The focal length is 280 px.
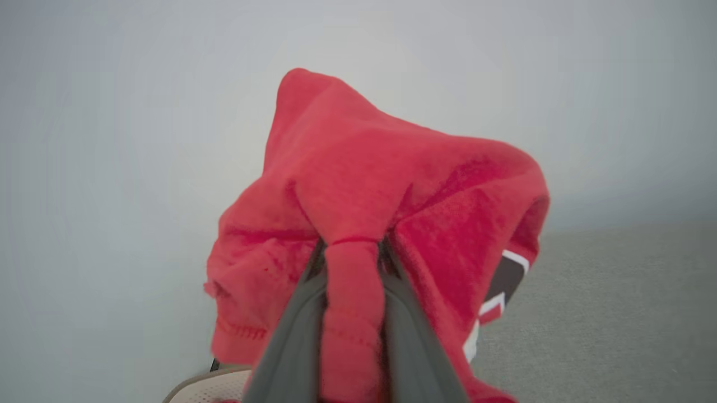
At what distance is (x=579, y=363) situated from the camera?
0.291 meters

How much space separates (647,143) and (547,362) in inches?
14.95

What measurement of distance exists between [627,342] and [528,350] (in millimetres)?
110

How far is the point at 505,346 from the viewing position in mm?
323

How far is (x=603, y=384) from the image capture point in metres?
0.272

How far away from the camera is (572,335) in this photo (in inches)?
12.37

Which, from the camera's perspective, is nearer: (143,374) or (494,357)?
(494,357)

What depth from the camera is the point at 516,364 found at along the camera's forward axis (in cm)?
30.5

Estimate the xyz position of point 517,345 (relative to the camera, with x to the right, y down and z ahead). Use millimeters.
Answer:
(191, 181, 320)

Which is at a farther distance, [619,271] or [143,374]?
[143,374]

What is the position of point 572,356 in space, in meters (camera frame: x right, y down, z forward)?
(0.244, 0.184, 0.298)

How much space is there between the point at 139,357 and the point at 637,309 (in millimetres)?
836

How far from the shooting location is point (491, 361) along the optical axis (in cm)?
31.3

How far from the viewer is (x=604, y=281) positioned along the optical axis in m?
0.358

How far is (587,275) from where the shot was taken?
37.1 cm

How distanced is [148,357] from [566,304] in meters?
0.752

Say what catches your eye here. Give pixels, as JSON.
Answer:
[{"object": "red garment", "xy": [359, 184]}]
